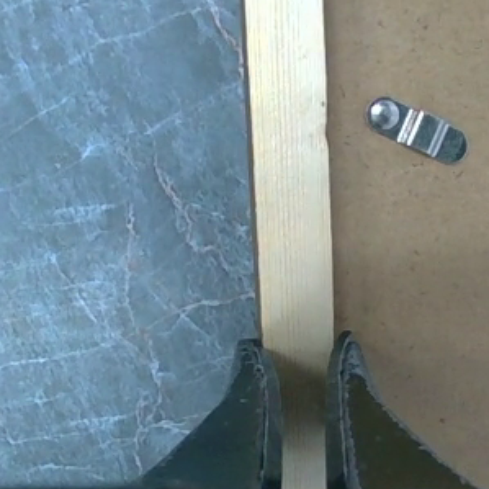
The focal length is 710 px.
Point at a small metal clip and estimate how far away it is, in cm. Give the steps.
Location: (399, 123)
Endpoints: (368, 108), (465, 150)
Size in the image = sqrt((465 - 368)**2 + (150 - 108)**2) = 106 px
Physical size ~ 2.3 cm
Distance = focal length * physical size / size in the image = 710 * 2.3 / 106 = 15.4 cm
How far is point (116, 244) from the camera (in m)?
0.15
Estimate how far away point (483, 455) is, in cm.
16.4
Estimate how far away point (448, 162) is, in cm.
14.9
